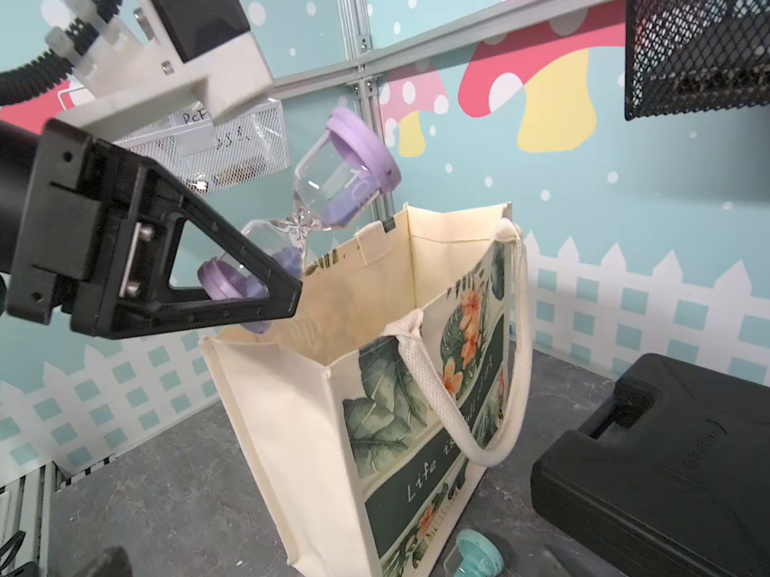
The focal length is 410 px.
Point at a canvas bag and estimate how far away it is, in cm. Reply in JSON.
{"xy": [370, 456], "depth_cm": 29.4}
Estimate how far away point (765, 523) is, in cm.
30.6
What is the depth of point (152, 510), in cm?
54.6
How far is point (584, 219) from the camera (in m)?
0.550
